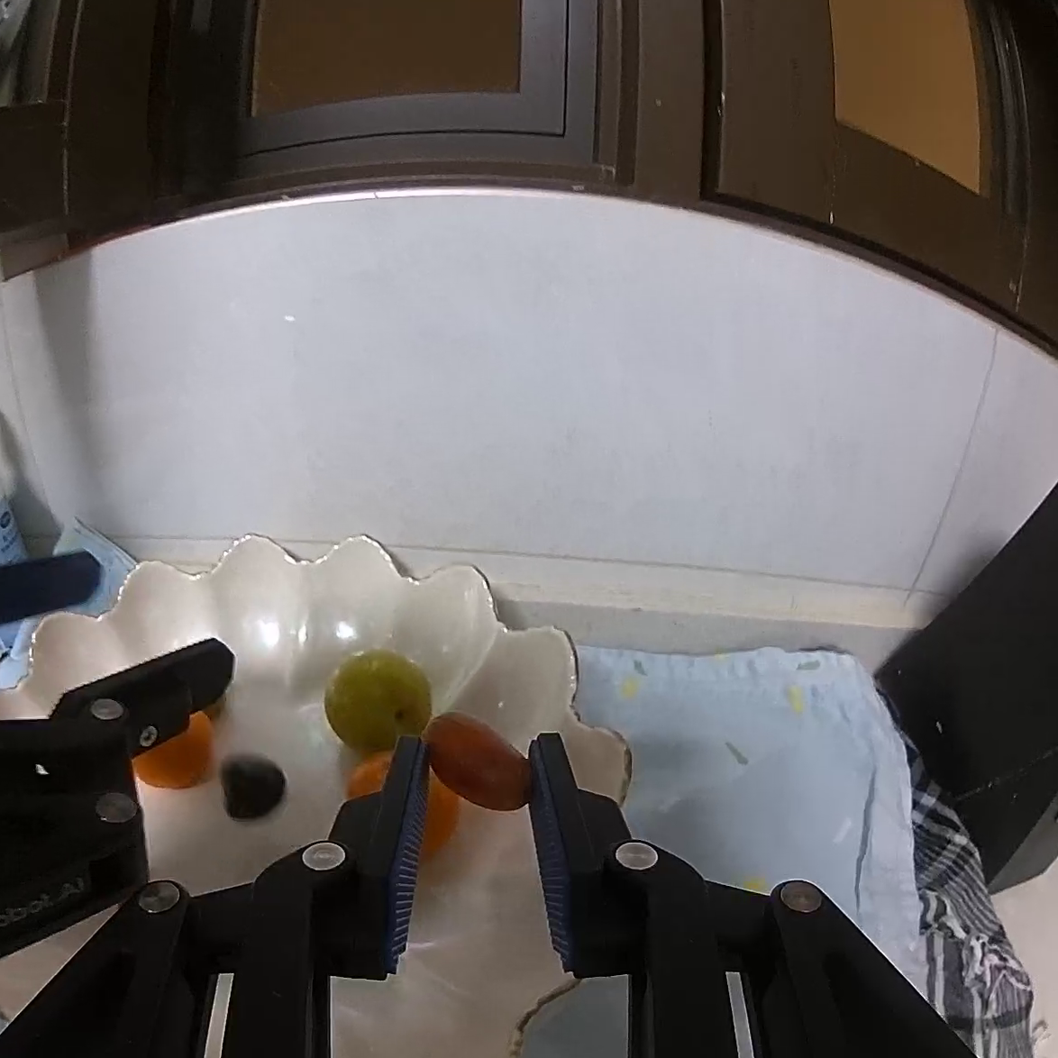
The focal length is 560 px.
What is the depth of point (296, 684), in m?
0.280
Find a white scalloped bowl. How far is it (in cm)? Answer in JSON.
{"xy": [426, 1044], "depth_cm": 12.6}
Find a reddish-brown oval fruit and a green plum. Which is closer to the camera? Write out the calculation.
Reddish-brown oval fruit: pixel (471, 759), depth ≈ 11.7 cm
Green plum: pixel (377, 697), depth ≈ 23.4 cm
Comparison: 11.7 < 23.4
Closer to the camera: reddish-brown oval fruit
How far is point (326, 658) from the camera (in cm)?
28.4
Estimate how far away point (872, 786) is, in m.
0.218
